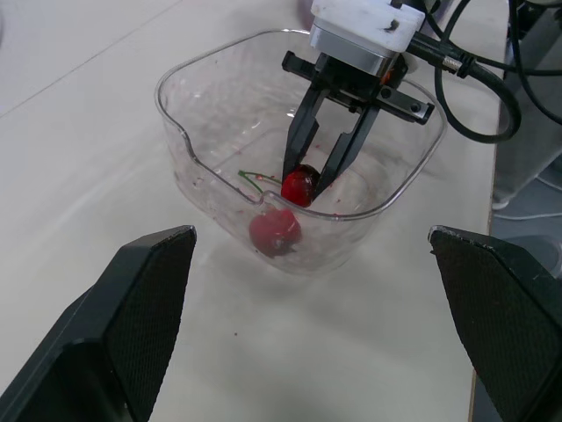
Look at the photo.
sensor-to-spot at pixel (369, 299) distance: 22 cm.
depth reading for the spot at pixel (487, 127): 33 cm.
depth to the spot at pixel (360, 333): 20 cm.
